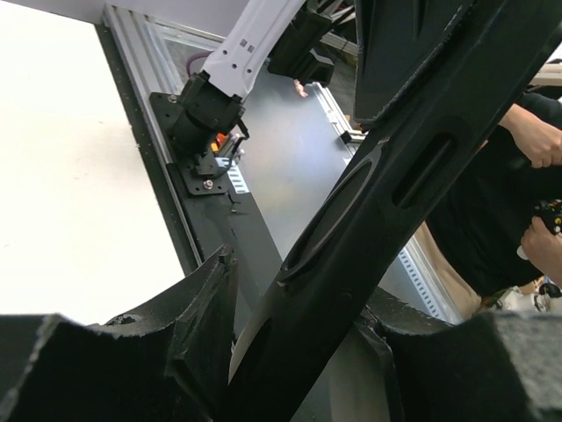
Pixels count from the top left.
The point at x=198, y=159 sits 19.9 inches from the camera.
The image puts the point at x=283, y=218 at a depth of 23.5 inches.
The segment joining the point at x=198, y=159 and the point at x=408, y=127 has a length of 18.1 inches.
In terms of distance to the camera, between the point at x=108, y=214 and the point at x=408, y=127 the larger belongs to the point at x=108, y=214.
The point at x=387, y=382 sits 2.2 inches from the camera.
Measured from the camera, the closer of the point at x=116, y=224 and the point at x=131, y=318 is the point at x=131, y=318.
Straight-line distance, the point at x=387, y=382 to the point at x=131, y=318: 2.1 inches.
